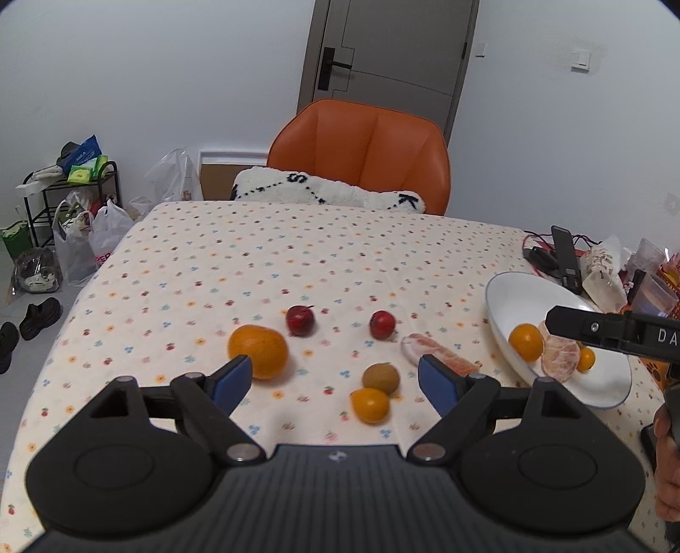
Relative to the camera, the small orange fruit at pixel [265, 346] sits at a depth of 8.2 inches.
Side to side, the width of the red fruit at pixel [383, 323] is about 0.9 inches.
The straight-line distance between the smaller orange at pixel [369, 402] and the white plate at pixel [518, 298] is 9.6 inches.
A string stretched from the small orange fruit at pixel [265, 346] to the red fruit at pixel [383, 323] would measure 4.2 inches.
Relative to the camera, the smaller orange at pixel [369, 402] sits at a depth of 8.0 inches.
